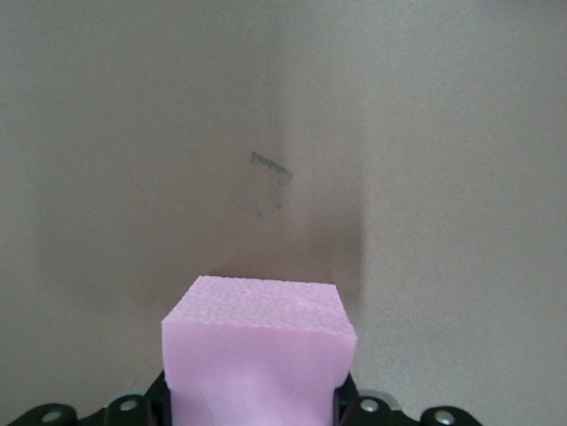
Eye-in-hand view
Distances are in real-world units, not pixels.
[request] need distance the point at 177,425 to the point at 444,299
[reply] Best guess: 0.120 m.
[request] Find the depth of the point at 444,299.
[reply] Depth: 0.175 m.
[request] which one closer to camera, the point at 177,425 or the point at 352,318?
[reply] The point at 177,425 is nearer the lens.
